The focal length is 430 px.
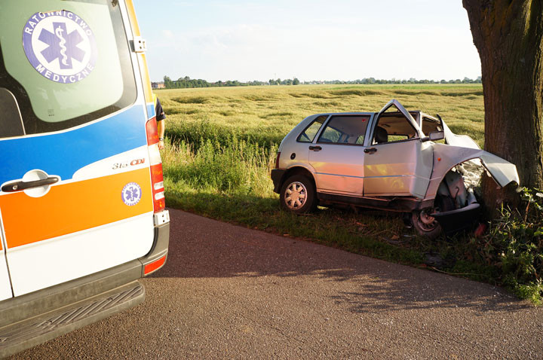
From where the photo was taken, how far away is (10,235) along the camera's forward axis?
2537mm

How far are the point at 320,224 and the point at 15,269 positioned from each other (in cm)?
452

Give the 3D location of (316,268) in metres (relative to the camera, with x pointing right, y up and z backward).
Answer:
(0.51, -1.00, -4.88)

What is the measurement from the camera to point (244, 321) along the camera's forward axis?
12.0ft

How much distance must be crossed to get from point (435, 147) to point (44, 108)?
186 inches

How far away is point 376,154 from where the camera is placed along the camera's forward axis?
6129mm

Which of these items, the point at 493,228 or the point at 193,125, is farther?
the point at 193,125

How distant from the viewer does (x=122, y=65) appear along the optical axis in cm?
303

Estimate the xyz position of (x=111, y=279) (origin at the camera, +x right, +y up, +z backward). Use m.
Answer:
(-1.11, -0.69, -2.99)

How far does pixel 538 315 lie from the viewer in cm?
381

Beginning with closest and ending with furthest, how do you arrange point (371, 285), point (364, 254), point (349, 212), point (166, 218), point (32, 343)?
point (32, 343) < point (166, 218) < point (371, 285) < point (364, 254) < point (349, 212)

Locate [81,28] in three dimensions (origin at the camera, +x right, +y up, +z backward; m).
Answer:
(-1.23, 0.98, -2.78)

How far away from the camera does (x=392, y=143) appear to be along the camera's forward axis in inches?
237

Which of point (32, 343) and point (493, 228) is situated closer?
point (32, 343)

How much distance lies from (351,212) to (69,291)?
4966mm

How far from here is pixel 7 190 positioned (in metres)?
2.49

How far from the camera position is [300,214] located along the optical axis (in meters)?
7.00

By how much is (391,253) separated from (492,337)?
199 centimetres

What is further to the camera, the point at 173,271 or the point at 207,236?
the point at 207,236

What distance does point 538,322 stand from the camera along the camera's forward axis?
3.69 m

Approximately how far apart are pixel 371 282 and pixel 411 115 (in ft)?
9.13

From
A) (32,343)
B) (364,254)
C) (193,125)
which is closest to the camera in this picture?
(32,343)

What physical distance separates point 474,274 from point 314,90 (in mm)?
67899
